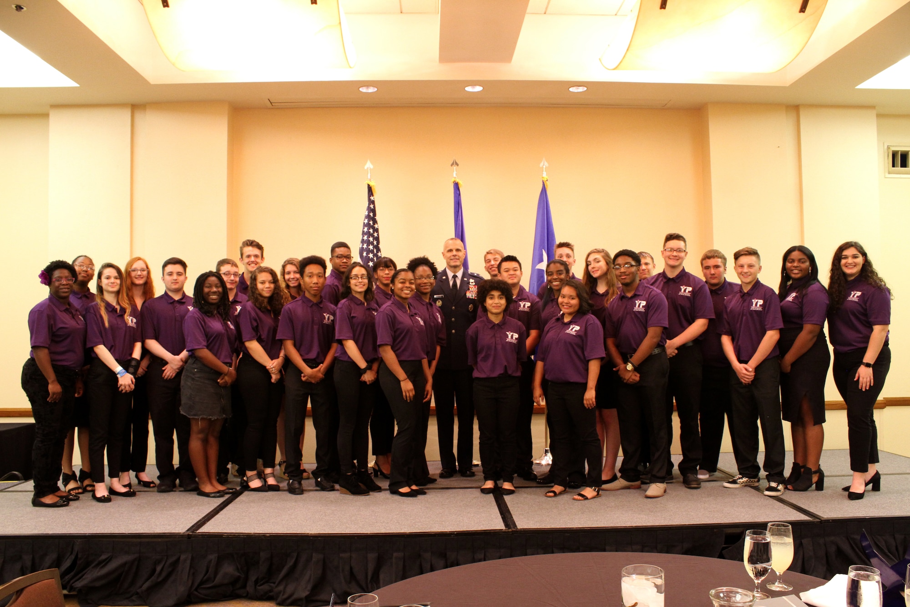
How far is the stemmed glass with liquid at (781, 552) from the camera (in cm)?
164.8
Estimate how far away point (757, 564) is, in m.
1.591
